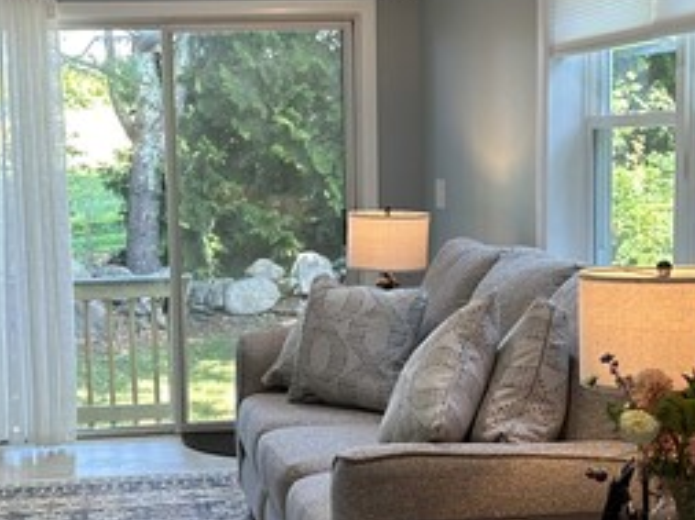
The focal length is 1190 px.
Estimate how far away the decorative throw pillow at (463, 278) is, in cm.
396.2
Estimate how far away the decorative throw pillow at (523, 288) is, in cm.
344.7
